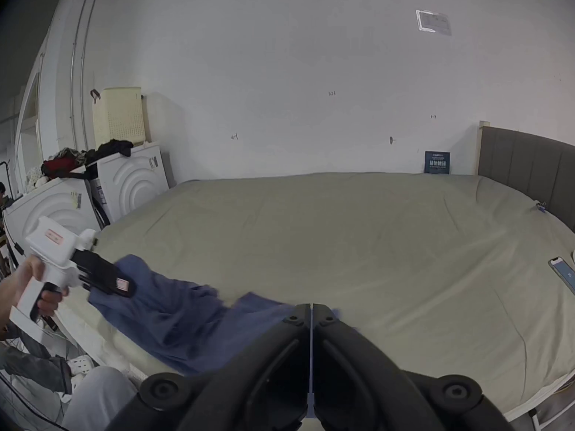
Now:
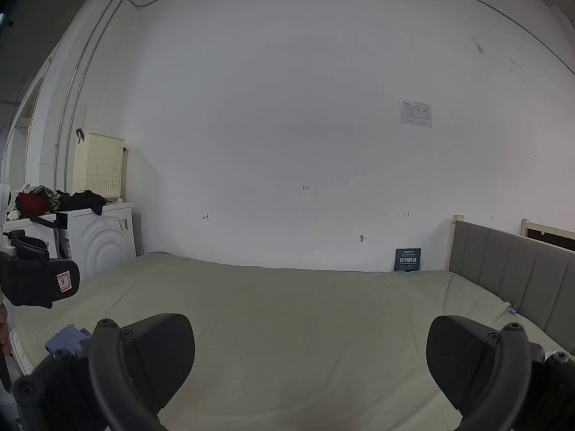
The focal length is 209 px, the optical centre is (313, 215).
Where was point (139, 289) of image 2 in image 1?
[177, 207]
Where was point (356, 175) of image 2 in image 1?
[380, 79]
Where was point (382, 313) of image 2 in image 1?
[418, 198]
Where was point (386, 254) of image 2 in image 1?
[416, 156]
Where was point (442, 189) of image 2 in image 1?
[467, 95]
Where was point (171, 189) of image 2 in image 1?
[196, 118]
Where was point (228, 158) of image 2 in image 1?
[250, 77]
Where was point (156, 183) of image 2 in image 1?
[180, 117]
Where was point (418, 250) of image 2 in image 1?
[447, 154]
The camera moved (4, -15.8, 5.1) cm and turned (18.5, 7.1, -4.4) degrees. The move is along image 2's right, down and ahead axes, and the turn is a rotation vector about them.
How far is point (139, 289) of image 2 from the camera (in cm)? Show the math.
In image 1: (177, 207)
Lens distortion: too large to triangulate
Estimated depth ≈ 66.5 cm
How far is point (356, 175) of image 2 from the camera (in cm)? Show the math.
In image 1: (380, 79)
Lens distortion: too large to triangulate
Estimated depth ≈ 117.4 cm
